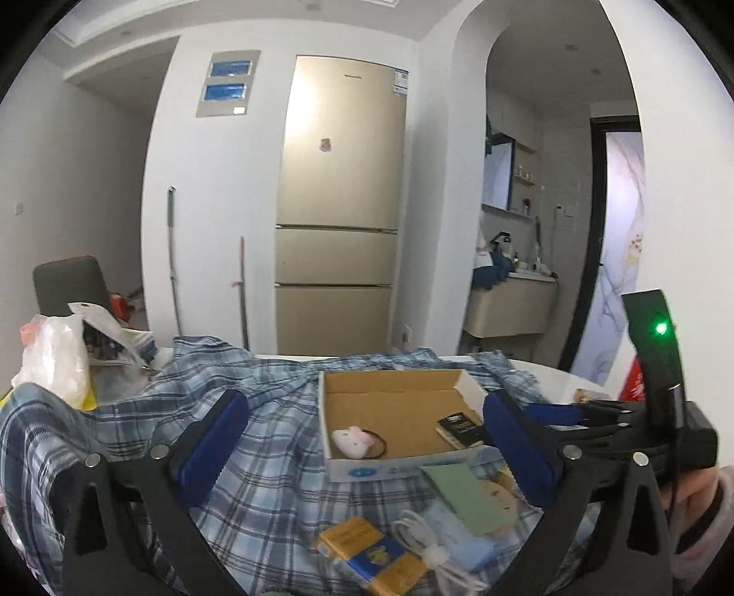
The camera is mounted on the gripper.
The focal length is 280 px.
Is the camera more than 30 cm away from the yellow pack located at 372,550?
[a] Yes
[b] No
b
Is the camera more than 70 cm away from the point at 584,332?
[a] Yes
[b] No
a
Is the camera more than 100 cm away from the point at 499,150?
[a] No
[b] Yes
b
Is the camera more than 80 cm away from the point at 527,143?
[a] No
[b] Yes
b
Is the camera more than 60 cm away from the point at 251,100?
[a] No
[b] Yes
b
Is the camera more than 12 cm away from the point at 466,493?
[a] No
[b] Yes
b
